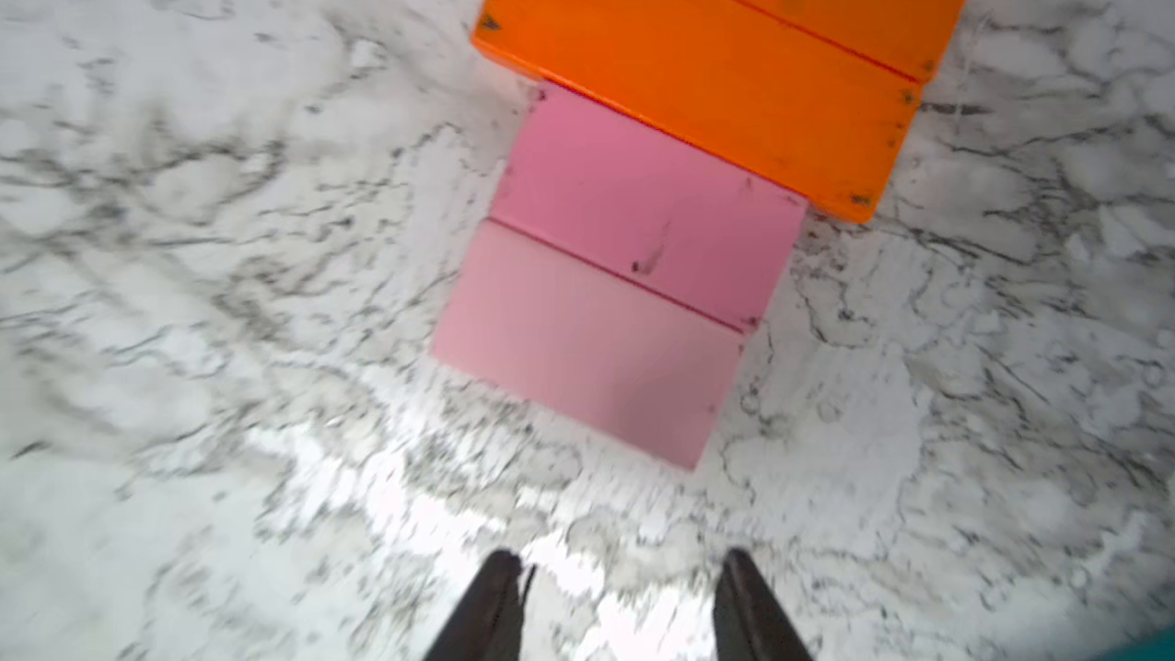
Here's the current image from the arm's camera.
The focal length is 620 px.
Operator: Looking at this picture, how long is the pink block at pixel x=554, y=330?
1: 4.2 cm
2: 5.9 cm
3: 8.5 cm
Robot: 2
